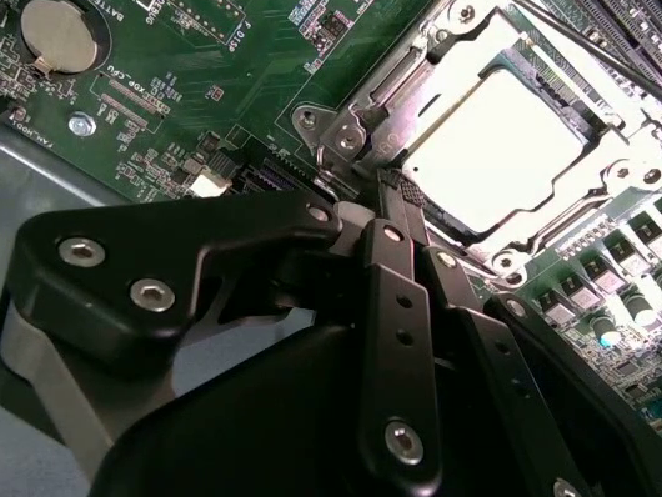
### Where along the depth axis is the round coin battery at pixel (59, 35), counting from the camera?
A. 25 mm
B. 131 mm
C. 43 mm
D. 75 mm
B.

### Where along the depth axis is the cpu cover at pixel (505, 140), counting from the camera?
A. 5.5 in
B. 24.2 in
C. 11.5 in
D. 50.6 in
A.

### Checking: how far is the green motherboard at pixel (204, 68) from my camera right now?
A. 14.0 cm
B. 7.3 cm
A.

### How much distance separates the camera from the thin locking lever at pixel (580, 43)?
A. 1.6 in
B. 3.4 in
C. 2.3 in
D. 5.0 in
D.

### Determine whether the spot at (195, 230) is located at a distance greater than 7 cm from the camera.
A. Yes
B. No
A.

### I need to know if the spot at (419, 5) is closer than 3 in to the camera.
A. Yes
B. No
B.

